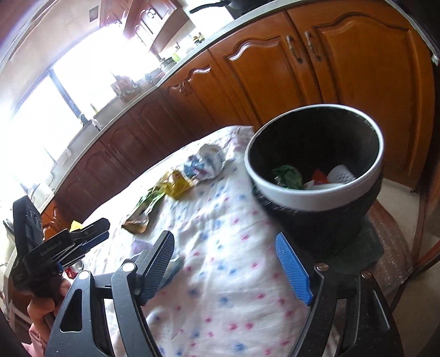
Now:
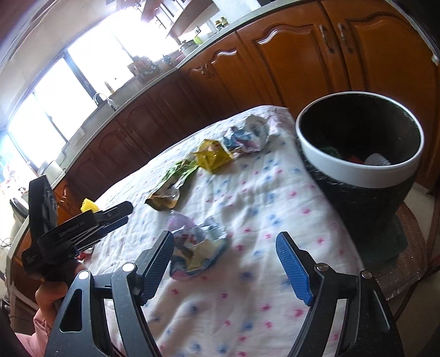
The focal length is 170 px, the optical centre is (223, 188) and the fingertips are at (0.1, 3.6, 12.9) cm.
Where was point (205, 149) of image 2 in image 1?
[167, 179]
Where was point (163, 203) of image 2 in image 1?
[135, 228]
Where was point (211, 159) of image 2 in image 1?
[171, 188]
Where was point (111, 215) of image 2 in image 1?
[88, 233]
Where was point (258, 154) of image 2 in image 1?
[213, 181]
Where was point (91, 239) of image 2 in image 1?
[71, 257]
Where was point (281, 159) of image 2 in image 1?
[230, 186]
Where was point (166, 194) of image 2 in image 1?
[138, 220]
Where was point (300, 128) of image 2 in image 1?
[248, 155]
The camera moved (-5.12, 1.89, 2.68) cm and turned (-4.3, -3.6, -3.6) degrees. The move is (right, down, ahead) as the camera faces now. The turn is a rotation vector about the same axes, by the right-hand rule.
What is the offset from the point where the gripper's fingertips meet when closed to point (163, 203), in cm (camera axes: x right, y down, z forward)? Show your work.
In image 1: (135, 228)
Lens distortion: too large to triangulate
Depth: about 27.7 cm
Right of the camera: about -10.3 cm
Down from the camera: about 2.6 cm
From the fingertips = (right, down, depth) - fingertips = (-10.3, 2.6, 27.7) - (0.1, 3.6, 12.9) = (-10.4, -1.0, 14.8) cm
Between the fingers? no
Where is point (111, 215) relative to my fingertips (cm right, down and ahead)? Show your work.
In image 1: (88, 233)
Lens distortion: too large to triangulate
Depth: about 17.3 cm
Right of the camera: about -13.7 cm
Down from the camera: about 3.3 cm
From the fingertips = (right, down, depth) - fingertips = (-13.7, 3.3, 17.3) - (0.1, 3.6, 12.9) = (-13.8, -0.3, 4.4) cm
Between the fingers? no
